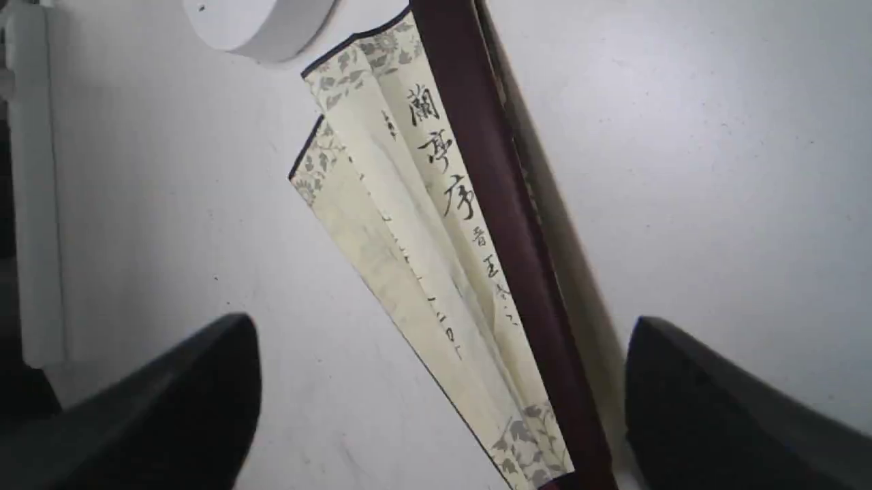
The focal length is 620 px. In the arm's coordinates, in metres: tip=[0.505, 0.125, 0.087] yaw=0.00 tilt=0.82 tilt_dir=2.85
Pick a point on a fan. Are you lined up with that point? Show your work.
Fan: at (436, 224)
Going straight down, the gripper lands at: (672, 283)
Offset right in the picture: about -0.085 m
Offset up in the picture: about 0.010 m
Picture right, in the arm's axes = (cos(yaw), sin(yaw)) = (cos(0.00), sin(0.00)) = (1.000, 0.000)
Picture up, in the arm's axes = (-sin(yaw), cos(yaw)) = (0.000, 1.000)
Move = offset right * picture right + offset up * picture up = -0.085 * (1.000, 0.000) + 0.010 * (0.000, 1.000) = (-0.085, 0.010) m
Goal = tip + move = (0.505, 0.125) + (-0.085, 0.010) = (0.420, 0.135) m
Distance to move = sqrt((-0.085)^2 + 0.010^2) = 0.086 m
Lined up (within 0.02 m)? 0.086 >= 0.02, so no
